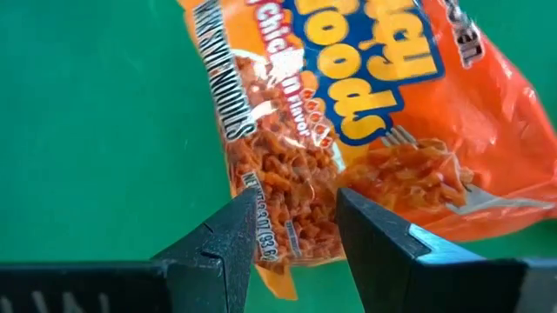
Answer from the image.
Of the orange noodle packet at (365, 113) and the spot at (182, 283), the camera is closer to the spot at (182, 283).
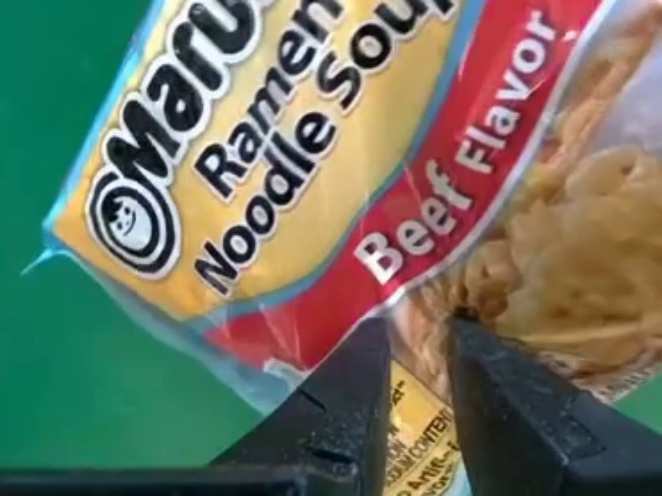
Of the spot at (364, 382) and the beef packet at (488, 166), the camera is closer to the spot at (364, 382).
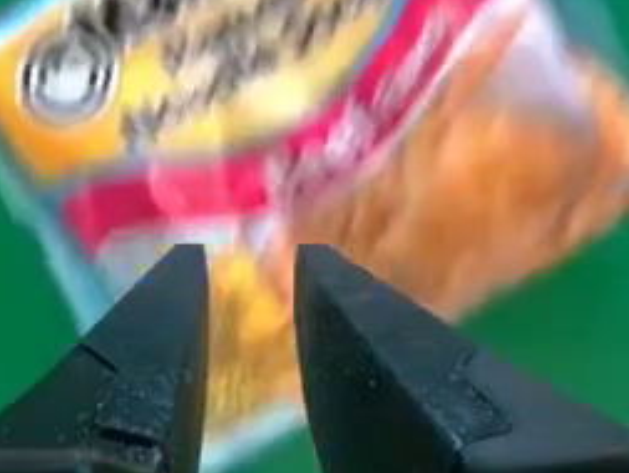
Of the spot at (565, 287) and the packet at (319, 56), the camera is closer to the packet at (319, 56).
